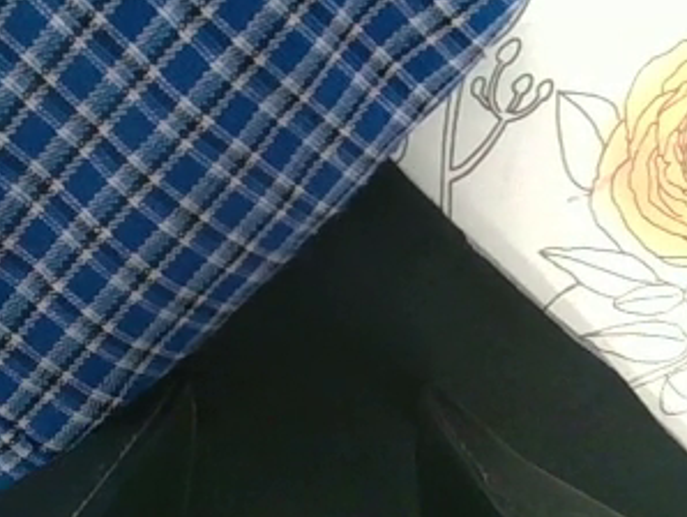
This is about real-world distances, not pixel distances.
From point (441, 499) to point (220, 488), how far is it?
0.143 ft

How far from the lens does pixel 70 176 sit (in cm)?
9.8

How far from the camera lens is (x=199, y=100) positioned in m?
0.095

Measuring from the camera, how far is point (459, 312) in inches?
5.68

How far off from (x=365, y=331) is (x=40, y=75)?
68mm

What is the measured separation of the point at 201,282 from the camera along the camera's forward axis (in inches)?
4.22

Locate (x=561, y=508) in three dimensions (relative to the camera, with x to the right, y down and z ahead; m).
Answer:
(0.022, 0.026, 0.092)

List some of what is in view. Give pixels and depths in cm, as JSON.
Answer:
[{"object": "blue t-shirt", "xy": [1, 33], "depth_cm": 9.1}]

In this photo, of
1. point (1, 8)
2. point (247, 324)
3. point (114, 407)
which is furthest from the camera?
point (247, 324)

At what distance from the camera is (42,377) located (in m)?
0.108

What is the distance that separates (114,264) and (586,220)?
0.075m

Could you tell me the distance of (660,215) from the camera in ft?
0.465

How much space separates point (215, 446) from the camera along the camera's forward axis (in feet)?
0.479

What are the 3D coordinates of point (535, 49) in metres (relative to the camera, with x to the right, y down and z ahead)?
(0.027, -0.029, 0.130)

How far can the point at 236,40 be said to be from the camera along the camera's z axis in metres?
0.093

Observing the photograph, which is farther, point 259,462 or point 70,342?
point 259,462

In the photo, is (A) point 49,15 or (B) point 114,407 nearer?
(A) point 49,15

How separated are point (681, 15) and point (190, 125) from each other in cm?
7.4
